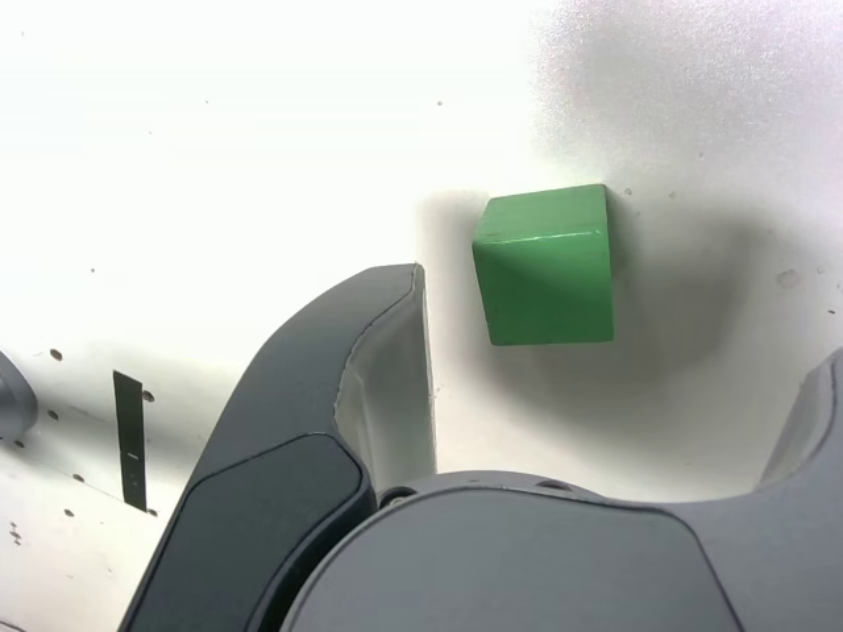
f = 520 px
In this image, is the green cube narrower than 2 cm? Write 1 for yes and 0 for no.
0

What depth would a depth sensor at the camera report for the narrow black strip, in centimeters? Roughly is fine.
Approx. 32 cm.

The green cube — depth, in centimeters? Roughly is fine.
Approx. 15 cm.

